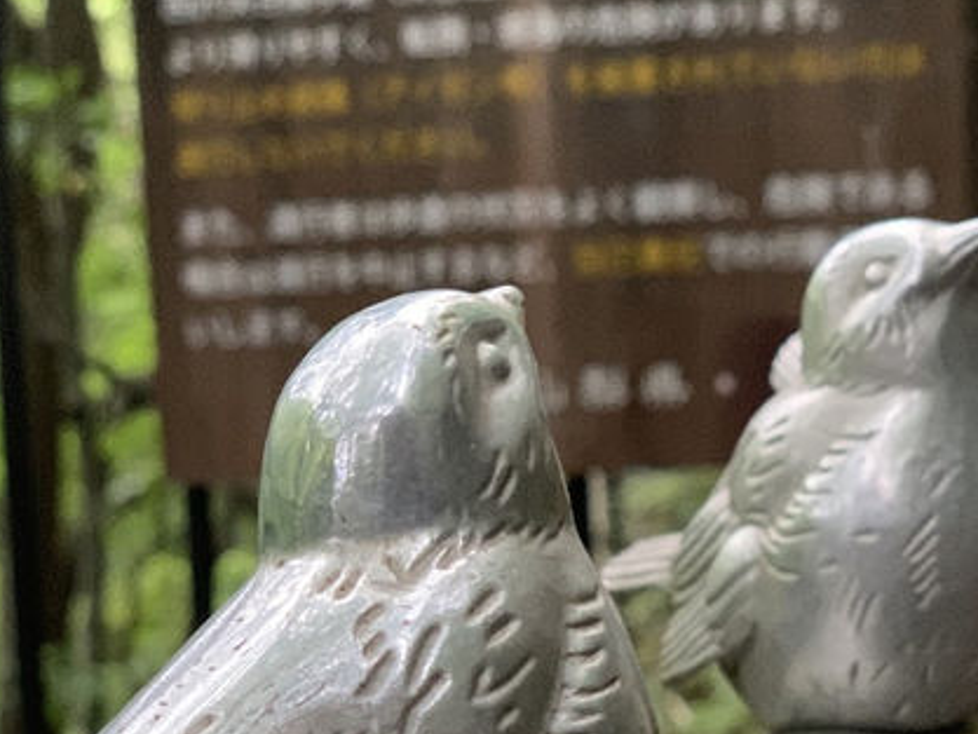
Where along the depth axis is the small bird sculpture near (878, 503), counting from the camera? Approx. 22.7 in.
